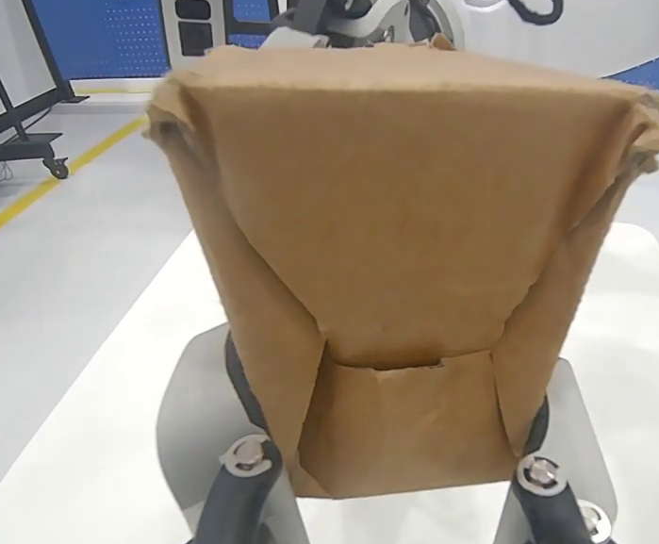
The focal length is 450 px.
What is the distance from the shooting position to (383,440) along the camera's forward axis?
99mm

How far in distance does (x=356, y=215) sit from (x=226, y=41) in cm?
24.3

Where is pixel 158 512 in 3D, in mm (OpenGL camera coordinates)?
(-116, -159, -294)

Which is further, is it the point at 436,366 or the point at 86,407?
the point at 86,407

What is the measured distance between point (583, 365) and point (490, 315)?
1.182ft

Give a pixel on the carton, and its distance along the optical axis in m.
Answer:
(403, 206), 0.071 m

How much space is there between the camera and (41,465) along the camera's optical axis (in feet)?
1.10

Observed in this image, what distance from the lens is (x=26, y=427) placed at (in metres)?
1.15

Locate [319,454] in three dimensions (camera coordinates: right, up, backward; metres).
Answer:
(-0.003, -0.043, -0.102)

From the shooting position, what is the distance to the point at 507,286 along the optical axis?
7.9cm

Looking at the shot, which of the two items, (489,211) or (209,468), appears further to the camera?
(209,468)

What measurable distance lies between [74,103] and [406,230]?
392.3cm

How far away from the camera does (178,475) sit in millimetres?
92

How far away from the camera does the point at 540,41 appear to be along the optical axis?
0.27 meters

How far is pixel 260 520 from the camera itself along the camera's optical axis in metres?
0.08

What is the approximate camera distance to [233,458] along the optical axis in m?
0.09

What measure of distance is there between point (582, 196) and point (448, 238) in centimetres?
2.2

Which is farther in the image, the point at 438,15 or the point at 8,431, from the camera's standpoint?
the point at 8,431
